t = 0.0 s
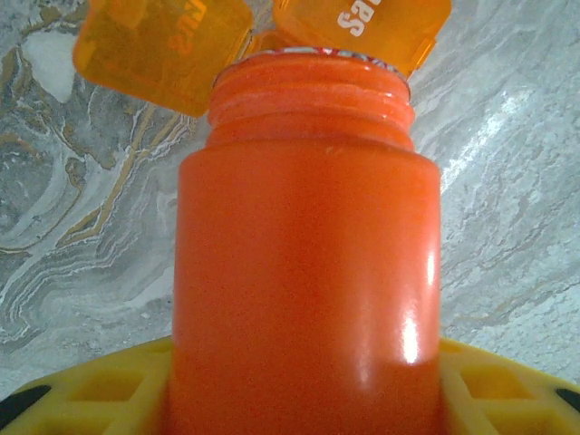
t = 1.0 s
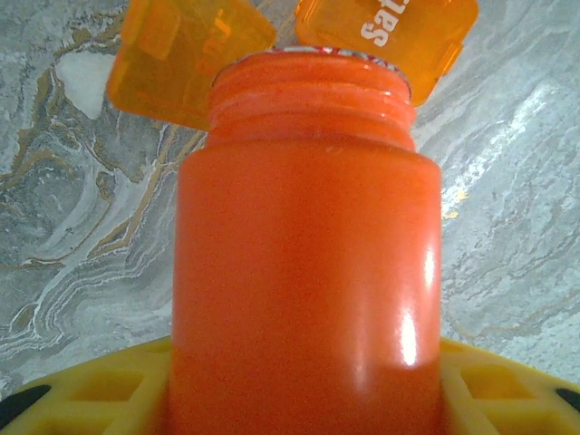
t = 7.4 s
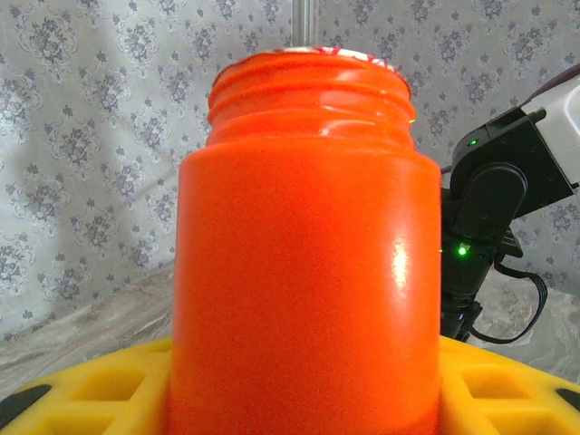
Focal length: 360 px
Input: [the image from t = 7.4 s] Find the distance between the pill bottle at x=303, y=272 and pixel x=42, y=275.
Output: That's roughly 56.6 centimetres.
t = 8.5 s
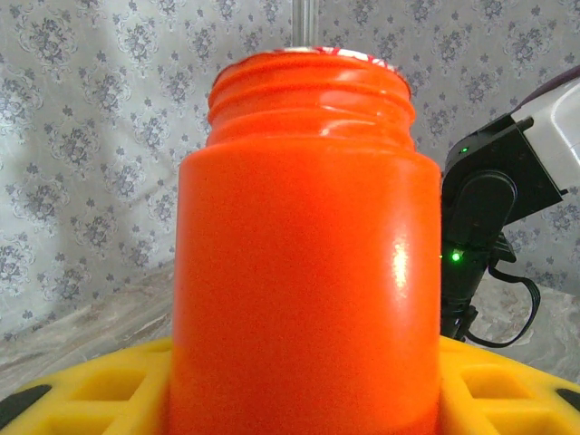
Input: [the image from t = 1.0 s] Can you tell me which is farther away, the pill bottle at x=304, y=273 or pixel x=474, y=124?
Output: Looks like pixel x=474, y=124.
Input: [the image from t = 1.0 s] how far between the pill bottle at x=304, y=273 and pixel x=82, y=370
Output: Estimated: 4.8 centimetres.
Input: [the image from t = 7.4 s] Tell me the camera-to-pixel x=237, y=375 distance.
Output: I'd estimate 5.3 centimetres.
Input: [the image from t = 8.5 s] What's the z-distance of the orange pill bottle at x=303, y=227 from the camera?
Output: It's about 5.0 centimetres away.
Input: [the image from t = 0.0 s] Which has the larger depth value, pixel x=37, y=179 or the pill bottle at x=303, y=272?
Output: Farther: pixel x=37, y=179
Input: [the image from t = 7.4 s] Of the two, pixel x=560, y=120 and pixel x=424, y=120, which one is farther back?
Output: Pixel x=424, y=120, it's more distant.
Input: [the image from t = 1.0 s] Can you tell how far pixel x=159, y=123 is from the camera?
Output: About 11.4 centimetres from the camera.
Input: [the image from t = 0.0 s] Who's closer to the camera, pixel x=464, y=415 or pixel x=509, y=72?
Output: Pixel x=464, y=415 is closer to the camera.
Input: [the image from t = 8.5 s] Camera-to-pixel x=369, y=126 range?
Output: Around 5.8 centimetres.
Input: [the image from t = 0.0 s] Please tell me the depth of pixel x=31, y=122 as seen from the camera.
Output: 11.1 centimetres from the camera.
